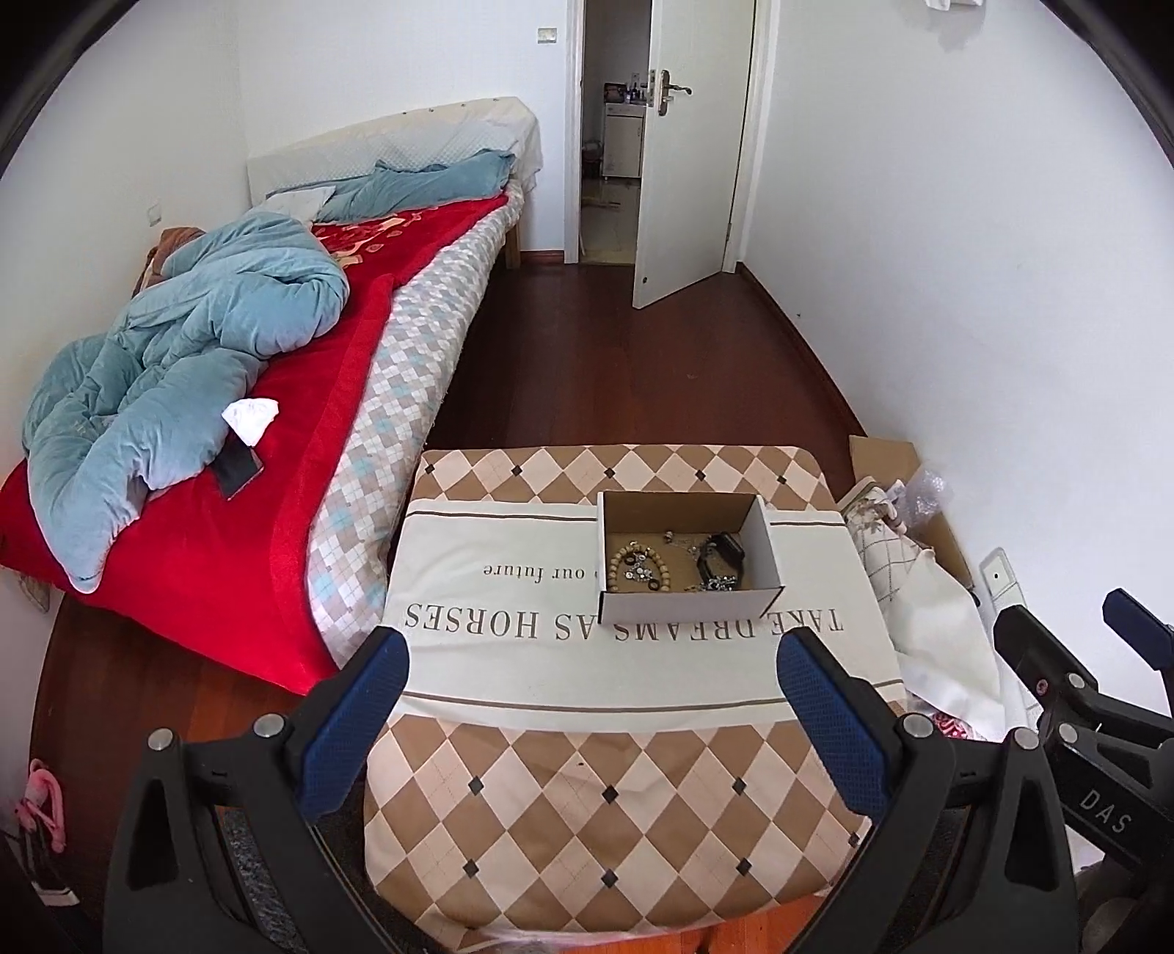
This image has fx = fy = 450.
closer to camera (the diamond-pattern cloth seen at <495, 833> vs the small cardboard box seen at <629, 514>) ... the diamond-pattern cloth
